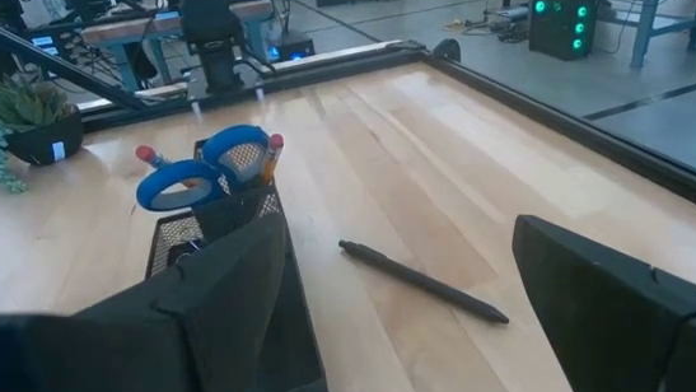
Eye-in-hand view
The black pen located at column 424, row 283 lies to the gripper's right.
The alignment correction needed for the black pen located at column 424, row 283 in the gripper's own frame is 3 cm to the right and 13 cm down.
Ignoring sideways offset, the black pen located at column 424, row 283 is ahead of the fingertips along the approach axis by 16 cm.
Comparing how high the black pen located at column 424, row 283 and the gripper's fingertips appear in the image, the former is lower.
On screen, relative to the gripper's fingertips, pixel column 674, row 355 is lower.
